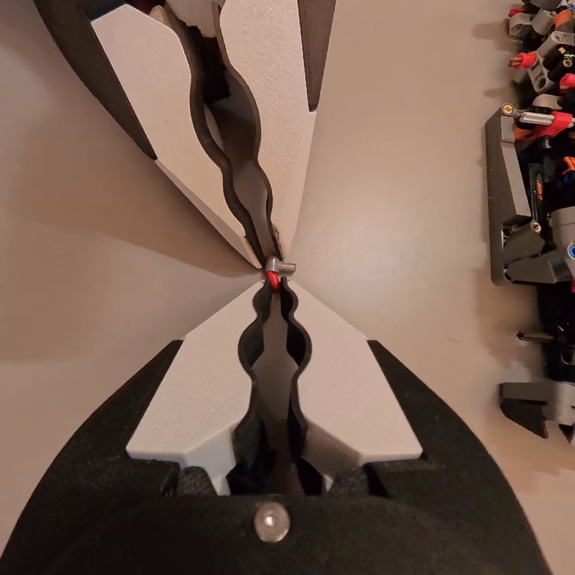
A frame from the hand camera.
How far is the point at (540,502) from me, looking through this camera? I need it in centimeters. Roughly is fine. 14
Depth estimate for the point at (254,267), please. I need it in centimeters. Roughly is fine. 16
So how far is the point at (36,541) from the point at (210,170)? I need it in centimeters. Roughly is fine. 12
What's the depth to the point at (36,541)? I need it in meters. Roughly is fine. 0.05
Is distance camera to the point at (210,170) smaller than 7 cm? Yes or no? No
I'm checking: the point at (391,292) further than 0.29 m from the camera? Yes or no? No
